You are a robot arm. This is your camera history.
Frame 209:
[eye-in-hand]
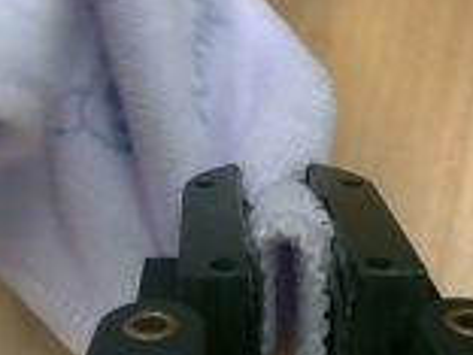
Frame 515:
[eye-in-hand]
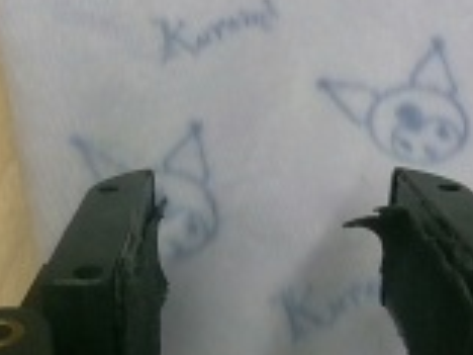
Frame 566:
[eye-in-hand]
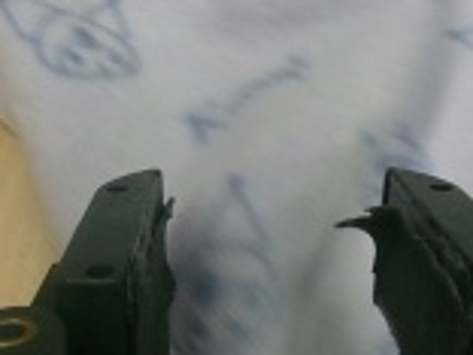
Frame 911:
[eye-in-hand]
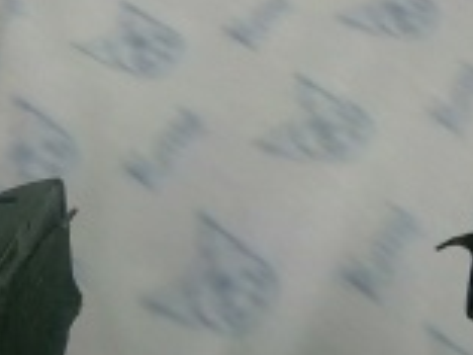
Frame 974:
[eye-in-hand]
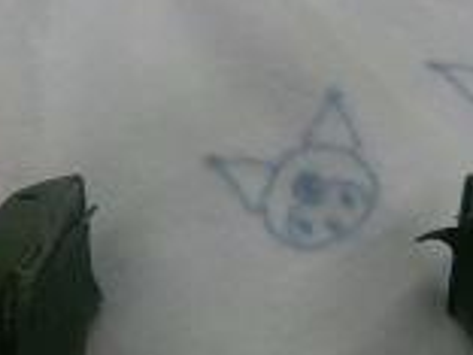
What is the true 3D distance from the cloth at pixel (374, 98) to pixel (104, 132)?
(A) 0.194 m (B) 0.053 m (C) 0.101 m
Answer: B
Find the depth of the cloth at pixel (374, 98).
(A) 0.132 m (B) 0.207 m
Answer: A
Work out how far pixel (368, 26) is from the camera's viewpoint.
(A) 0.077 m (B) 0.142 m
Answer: B
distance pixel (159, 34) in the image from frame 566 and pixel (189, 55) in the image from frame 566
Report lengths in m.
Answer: 0.010 m
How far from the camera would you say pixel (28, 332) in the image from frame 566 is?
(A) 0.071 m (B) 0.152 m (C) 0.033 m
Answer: A
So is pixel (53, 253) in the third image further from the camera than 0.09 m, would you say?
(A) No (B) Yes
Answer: B
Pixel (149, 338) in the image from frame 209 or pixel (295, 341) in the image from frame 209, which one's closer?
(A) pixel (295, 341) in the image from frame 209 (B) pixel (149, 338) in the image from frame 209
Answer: B
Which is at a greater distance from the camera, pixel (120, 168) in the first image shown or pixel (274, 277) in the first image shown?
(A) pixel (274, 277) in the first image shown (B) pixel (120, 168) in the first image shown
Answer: B
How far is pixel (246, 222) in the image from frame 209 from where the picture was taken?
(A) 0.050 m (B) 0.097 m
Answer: B
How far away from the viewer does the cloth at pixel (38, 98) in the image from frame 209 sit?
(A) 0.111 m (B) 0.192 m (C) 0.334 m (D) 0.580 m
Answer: A
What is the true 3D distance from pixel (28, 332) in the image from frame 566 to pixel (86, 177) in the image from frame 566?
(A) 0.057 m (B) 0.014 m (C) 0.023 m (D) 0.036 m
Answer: A
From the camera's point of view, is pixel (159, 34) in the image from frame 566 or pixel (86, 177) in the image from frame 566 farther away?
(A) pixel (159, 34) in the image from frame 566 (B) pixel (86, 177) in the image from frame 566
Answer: A
